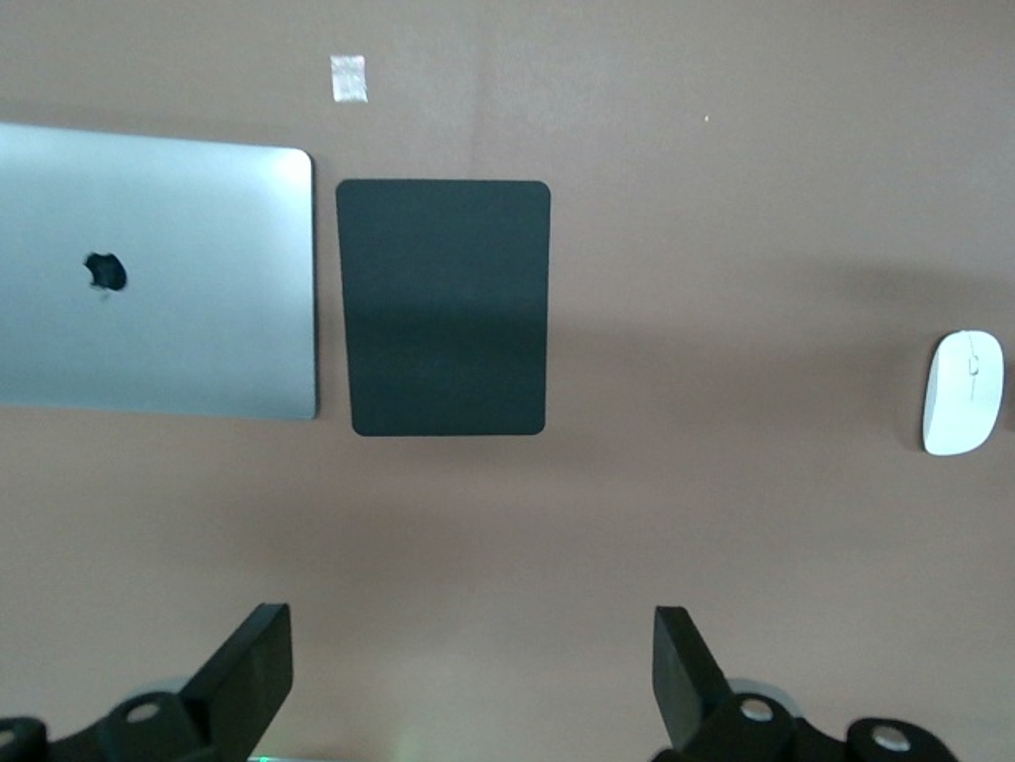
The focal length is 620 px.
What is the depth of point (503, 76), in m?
0.446
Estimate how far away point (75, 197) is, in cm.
44.8
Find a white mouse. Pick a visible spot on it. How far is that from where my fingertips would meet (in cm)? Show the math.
Where the fingertips would meet: at (473, 620), depth ~ 16.4 cm
White mouse: at (968, 369), depth ~ 51.0 cm
Ahead = object depth - fingertip depth = 51.0 - 16.4 = 34.6 cm
Right of the fingertips ~ 39.2 cm
Down from the fingertips ~ -7.8 cm
Straight-line distance = sqrt(ahead**2 + right**2 + down**2) = sqrt(34.6**2 + 39.2**2 + (-7.8)**2) = 52.9 cm
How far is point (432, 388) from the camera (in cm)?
51.3
